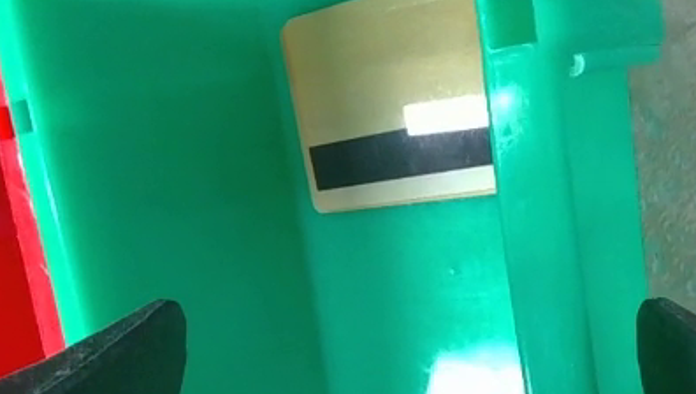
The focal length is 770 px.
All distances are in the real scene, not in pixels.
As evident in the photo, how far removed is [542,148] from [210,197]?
110 mm

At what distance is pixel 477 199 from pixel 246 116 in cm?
6.7

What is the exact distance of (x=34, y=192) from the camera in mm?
170

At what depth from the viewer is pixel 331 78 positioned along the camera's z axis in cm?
21.3

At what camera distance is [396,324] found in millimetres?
217

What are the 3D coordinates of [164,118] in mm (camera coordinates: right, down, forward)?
(-44, -19, 190)

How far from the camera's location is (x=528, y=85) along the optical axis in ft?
0.361

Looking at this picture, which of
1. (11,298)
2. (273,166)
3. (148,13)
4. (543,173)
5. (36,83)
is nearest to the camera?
(543,173)

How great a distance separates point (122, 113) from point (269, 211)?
0.053 meters

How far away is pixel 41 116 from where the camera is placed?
166mm

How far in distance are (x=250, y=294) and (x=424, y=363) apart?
0.052 m

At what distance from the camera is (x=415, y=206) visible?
20.6 cm

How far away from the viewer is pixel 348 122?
21.2 cm

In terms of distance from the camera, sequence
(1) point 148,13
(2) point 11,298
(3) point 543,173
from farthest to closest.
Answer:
(2) point 11,298
(1) point 148,13
(3) point 543,173

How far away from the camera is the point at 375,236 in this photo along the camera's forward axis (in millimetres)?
216

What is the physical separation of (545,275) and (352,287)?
11.3cm

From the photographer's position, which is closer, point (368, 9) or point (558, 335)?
point (558, 335)

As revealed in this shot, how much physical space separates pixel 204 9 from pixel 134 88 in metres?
0.030

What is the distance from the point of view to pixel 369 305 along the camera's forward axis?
0.221m

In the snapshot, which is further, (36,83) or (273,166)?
(273,166)

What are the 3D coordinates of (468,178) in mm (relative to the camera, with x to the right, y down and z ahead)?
(31, -5, 195)

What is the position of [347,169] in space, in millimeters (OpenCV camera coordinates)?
(0, -7, 216)

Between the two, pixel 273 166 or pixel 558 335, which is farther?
pixel 273 166
